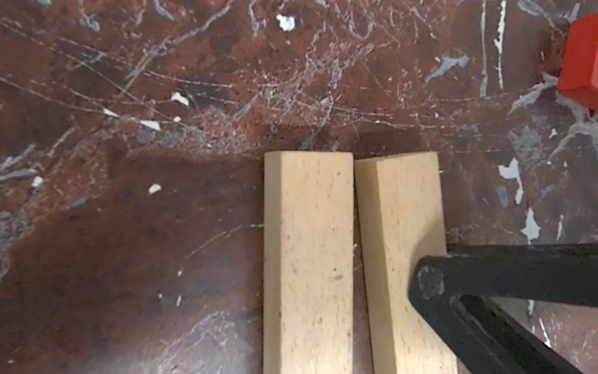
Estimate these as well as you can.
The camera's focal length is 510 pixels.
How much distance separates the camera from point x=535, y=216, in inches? around 8.4 inches
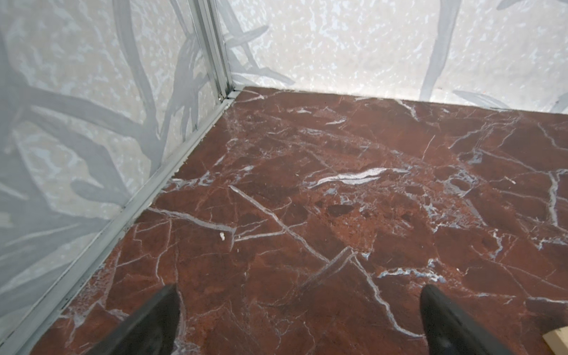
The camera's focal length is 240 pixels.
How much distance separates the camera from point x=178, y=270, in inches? around 9.0 inches
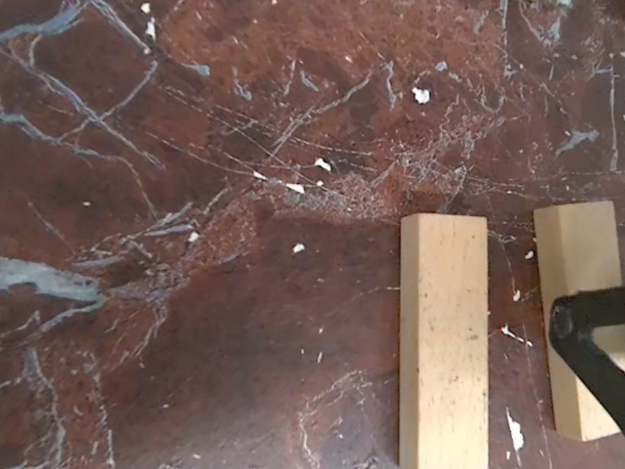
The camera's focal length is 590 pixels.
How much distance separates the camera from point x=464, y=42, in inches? around 8.1 inches
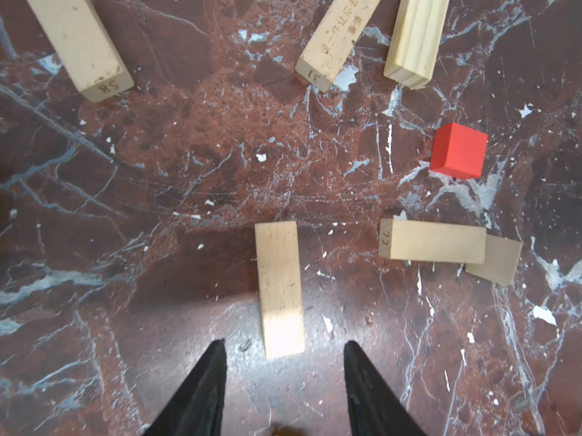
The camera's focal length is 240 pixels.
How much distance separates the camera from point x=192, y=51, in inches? around 5.9 inches
